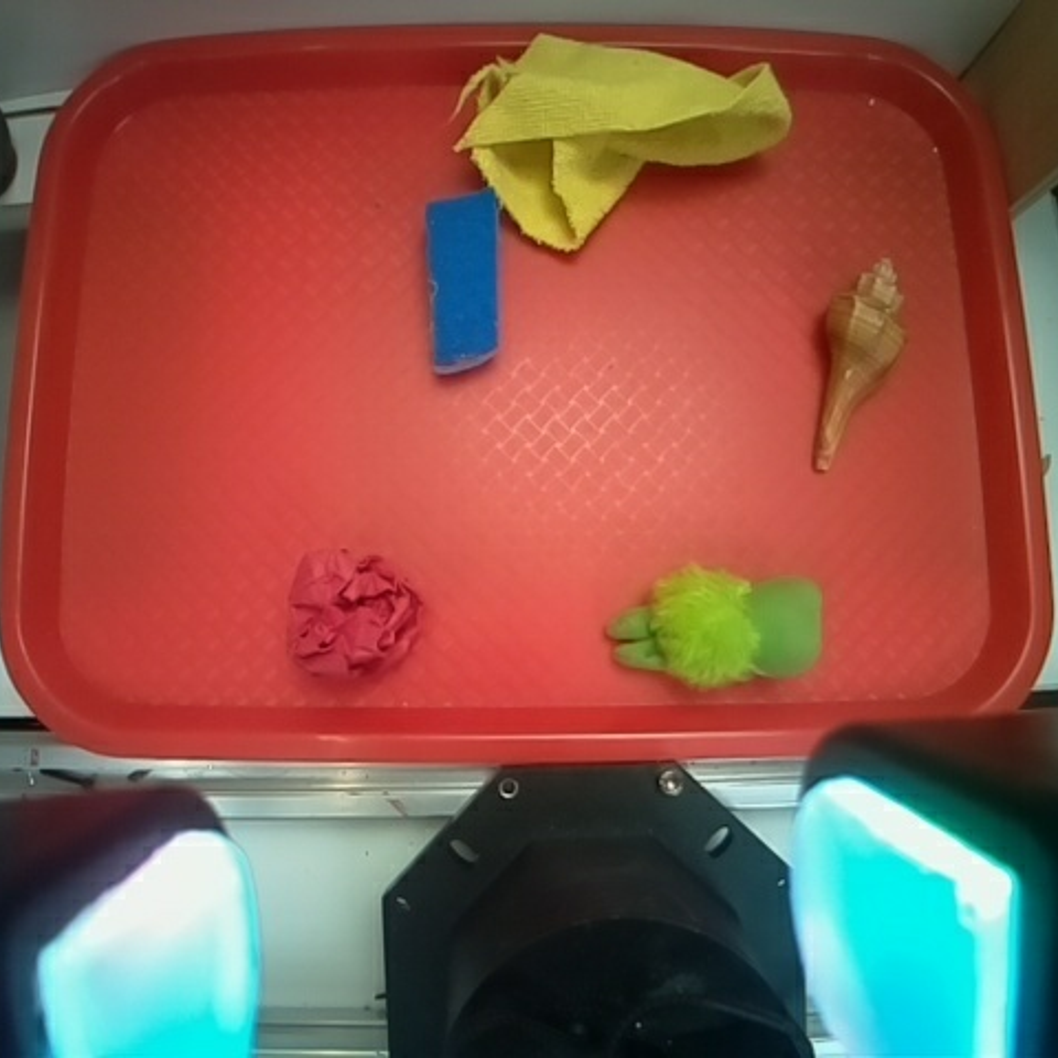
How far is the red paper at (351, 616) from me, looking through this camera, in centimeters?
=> Somewhere near 24.5cm.
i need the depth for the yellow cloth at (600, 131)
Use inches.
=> Somewhere near 10.8in.
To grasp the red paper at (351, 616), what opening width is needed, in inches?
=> I'd put it at 1.8in.
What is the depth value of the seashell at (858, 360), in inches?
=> Looks like 11.1in.
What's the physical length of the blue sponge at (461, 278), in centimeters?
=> 7.1cm, roughly.
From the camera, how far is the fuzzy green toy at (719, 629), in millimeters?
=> 252mm.
